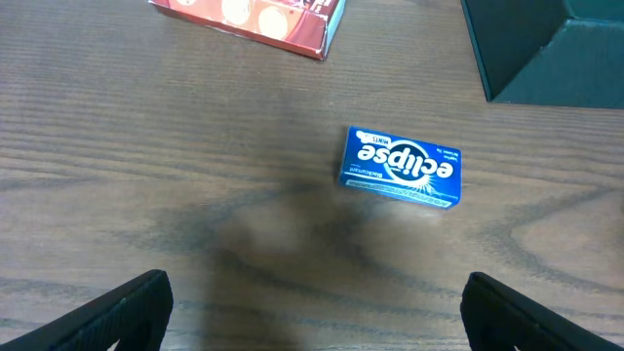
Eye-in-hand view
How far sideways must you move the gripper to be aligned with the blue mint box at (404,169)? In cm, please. Something like 6 cm right.
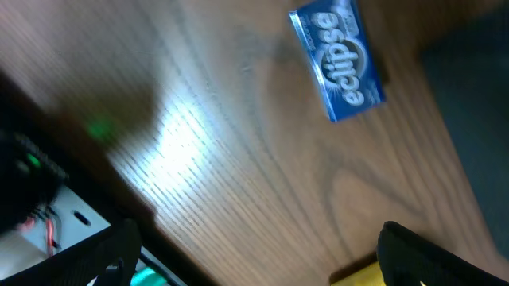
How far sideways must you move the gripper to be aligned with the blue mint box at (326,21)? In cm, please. Something like 4 cm right.
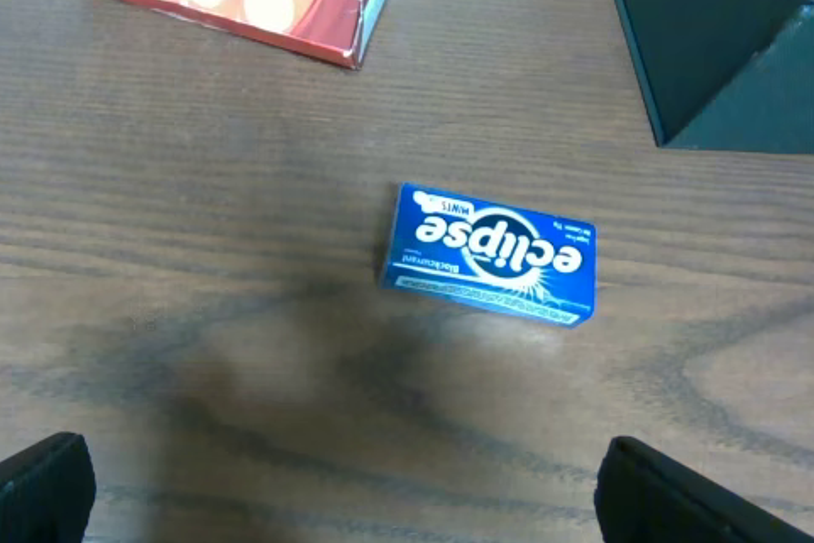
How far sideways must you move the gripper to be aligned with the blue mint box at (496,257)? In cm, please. Something like 6 cm right.
